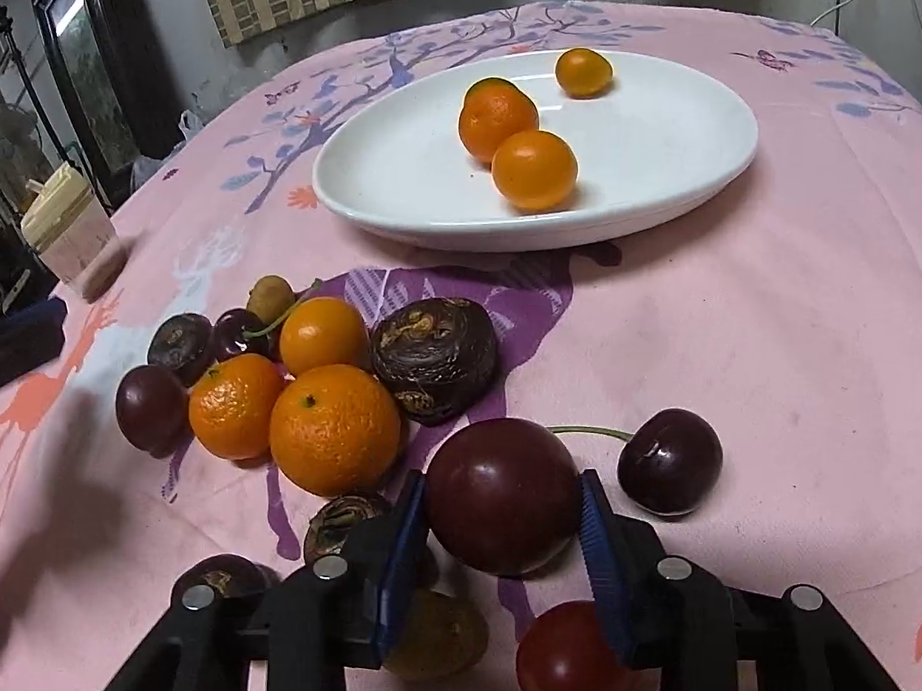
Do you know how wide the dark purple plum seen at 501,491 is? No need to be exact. That'd be about 0.04 meters.
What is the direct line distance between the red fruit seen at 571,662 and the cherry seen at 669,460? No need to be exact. Approximately 0.05 meters.
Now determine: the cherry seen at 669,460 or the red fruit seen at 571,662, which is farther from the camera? The cherry sits farther back.
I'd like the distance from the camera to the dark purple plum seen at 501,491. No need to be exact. It's 0.10 meters away.
